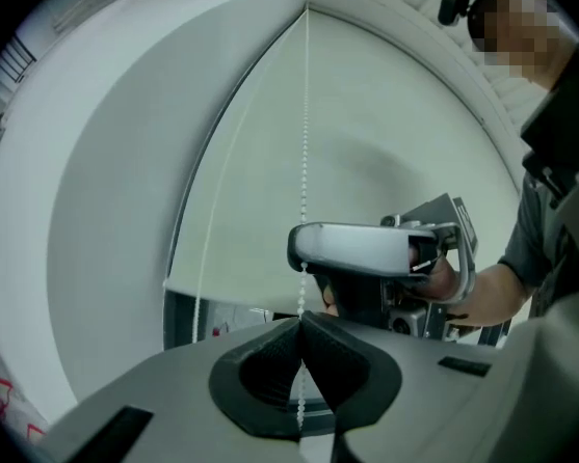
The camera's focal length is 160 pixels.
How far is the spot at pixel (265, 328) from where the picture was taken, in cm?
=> Its depth is about 8.0 cm.
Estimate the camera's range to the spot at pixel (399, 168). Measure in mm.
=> Roughly 350 mm.
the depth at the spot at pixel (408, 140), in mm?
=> Close to 375 mm.
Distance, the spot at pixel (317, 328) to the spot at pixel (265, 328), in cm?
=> Around 3.0 cm, point to point.
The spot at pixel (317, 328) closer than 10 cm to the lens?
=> yep
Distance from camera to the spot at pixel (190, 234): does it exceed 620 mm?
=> nope
